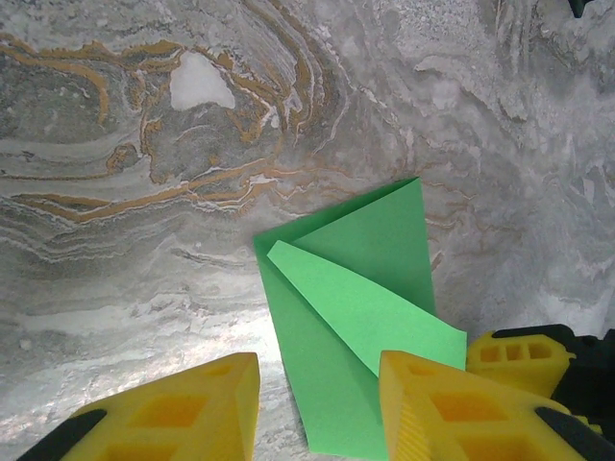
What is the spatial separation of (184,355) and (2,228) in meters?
0.065

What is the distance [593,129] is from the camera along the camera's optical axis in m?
0.330

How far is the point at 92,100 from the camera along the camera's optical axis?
0.103 meters

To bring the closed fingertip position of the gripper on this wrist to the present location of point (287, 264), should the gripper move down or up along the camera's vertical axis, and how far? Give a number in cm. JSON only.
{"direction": "up", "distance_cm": 2.2}

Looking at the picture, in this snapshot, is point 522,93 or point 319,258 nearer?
point 319,258

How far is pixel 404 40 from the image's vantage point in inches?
6.85

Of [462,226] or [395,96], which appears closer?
[395,96]

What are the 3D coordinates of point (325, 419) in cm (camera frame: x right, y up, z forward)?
(0.6, -8.5, 16.8)

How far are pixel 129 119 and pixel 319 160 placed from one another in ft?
0.233

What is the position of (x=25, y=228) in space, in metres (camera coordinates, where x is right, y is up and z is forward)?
(-0.075, 0.001, 0.097)

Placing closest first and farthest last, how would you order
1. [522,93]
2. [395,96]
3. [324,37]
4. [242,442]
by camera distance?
[242,442] → [324,37] → [395,96] → [522,93]

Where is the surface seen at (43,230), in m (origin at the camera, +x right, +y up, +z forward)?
(-0.072, 0.000, 0.100)

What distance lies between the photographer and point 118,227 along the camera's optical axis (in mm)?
111

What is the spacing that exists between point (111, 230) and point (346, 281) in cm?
9.3

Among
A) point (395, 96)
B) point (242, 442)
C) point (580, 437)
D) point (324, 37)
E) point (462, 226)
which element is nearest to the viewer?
point (580, 437)

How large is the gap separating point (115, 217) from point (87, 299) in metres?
0.025

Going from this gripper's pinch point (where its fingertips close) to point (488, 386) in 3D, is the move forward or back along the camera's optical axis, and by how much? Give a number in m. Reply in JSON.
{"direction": "back", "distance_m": 0.023}

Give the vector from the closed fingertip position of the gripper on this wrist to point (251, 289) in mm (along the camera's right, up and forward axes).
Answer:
(-24, 13, 47)

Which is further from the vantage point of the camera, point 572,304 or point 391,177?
point 572,304

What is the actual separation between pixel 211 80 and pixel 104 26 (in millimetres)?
32

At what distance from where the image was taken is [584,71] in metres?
0.303

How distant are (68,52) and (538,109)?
0.922 ft

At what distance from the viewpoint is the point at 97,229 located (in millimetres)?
107

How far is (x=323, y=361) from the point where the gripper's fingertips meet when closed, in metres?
0.074

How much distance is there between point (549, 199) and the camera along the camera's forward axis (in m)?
0.291

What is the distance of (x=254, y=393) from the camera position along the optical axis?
88 millimetres

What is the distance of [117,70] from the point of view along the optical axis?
10.6 cm
